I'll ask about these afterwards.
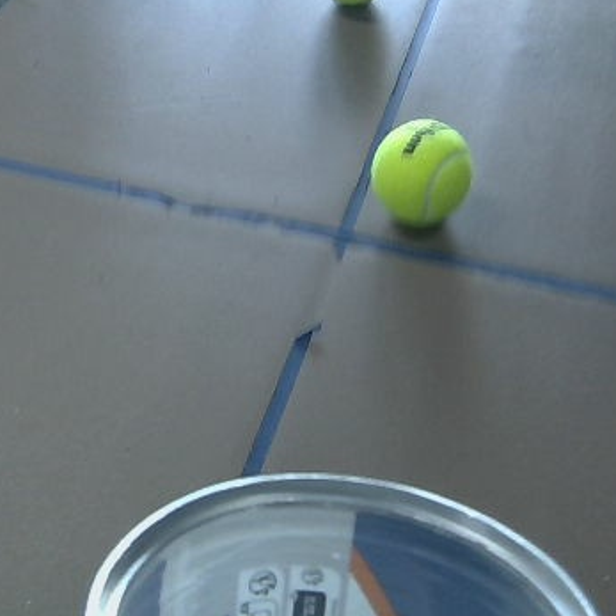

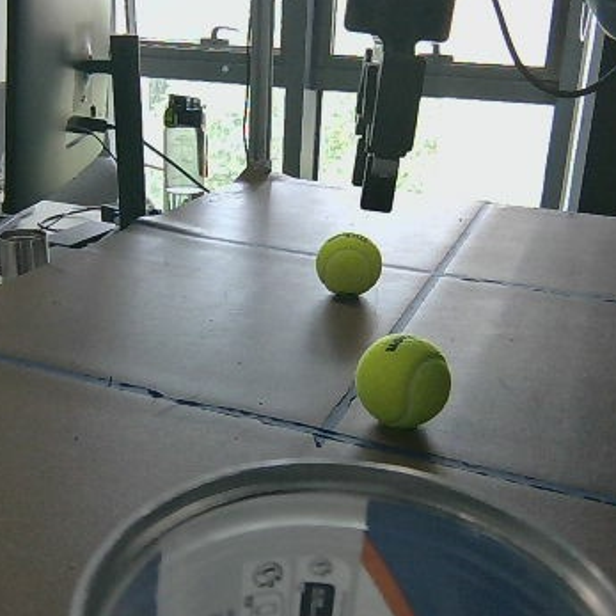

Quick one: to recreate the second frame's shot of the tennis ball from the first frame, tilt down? no
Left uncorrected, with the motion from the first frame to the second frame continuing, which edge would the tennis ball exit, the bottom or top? bottom
